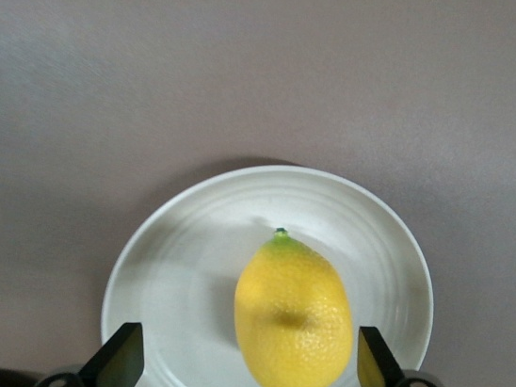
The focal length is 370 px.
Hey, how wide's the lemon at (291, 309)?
7.0 cm or so.
